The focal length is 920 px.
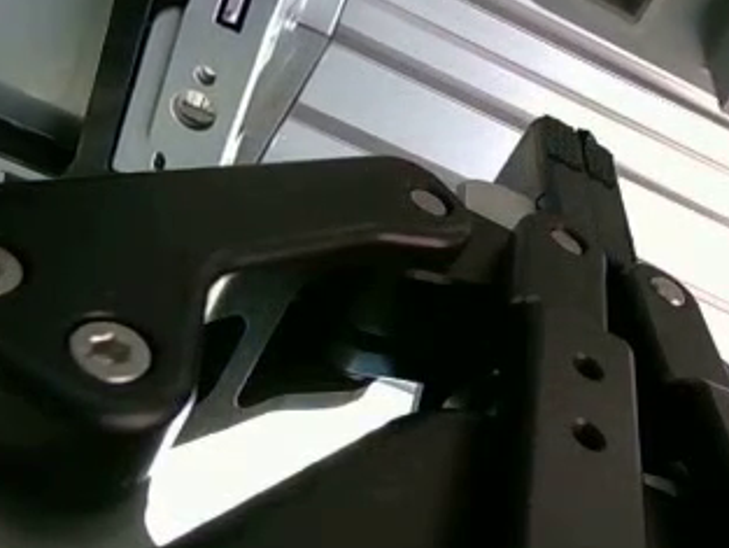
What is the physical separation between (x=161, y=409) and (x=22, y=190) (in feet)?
0.093

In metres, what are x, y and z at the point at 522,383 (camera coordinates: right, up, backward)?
(0.015, -0.011, -0.089)

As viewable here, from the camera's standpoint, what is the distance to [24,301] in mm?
78

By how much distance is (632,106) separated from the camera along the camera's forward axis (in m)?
0.365

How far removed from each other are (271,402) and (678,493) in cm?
5.3

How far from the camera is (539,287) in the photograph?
0.359ft

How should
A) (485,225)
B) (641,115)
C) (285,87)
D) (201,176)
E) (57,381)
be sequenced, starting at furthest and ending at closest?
1. (641,115)
2. (285,87)
3. (485,225)
4. (201,176)
5. (57,381)

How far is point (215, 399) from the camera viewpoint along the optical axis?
110mm

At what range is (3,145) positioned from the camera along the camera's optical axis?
22.6 cm

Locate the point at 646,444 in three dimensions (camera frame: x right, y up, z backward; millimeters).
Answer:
(33, -20, -104)

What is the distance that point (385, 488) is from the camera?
7.9 centimetres

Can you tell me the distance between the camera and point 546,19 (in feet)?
1.151

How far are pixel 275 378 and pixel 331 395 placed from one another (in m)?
0.010

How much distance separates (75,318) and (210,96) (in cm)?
12.8

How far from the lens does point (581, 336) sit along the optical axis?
9.8cm

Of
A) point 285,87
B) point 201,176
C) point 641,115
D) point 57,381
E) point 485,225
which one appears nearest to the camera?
point 57,381

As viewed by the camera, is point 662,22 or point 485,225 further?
point 662,22

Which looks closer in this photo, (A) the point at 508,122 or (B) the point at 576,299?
(B) the point at 576,299

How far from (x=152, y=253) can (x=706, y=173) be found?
1.094 feet

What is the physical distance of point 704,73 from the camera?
1.133 feet

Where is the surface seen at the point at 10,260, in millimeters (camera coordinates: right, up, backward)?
(-29, 1, -82)

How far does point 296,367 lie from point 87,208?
3.8cm
